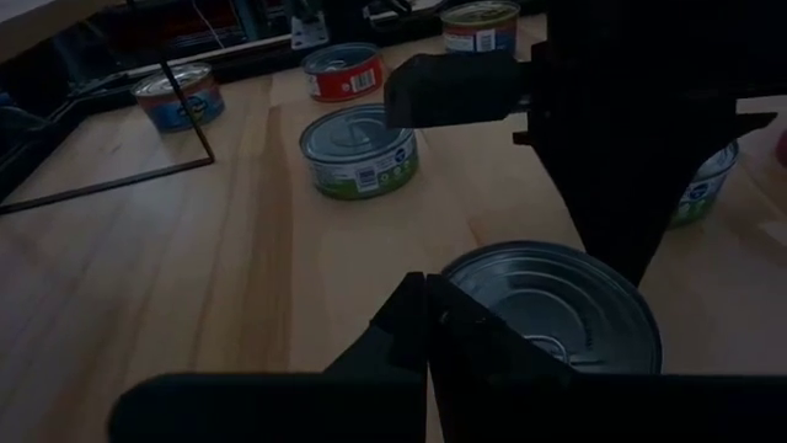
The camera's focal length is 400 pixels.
I'm about to grab the green-labelled tin at x=362, y=154. How wide is it, in centimeters? Digits only. 7.2
Please tell me the depth of the silver tin lid at x=563, y=300 as seen from the camera. (in centimeters) Digits only. 15.2
What's the distance from my viewpoint to the green-labelled tin at x=362, y=154, in centimeters? Digits only. 26.1
